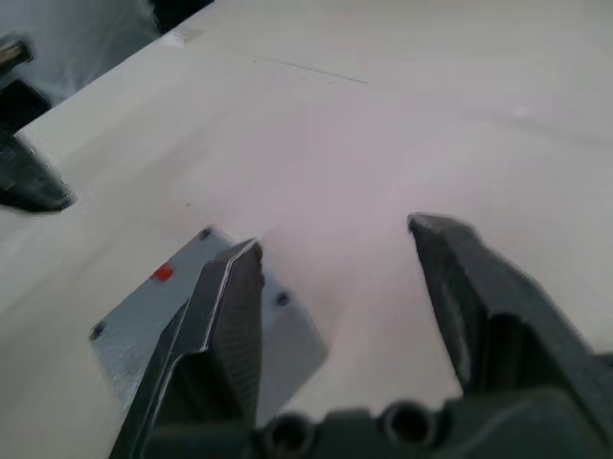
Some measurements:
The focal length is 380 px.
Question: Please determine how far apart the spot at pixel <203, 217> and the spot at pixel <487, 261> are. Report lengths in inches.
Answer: 9

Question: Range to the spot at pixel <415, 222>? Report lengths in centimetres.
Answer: 11

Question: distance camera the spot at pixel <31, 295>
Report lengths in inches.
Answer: 10

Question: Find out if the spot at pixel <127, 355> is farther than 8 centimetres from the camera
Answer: yes

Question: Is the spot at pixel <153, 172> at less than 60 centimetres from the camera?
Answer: yes

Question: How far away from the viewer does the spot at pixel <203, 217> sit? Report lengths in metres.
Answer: 0.27

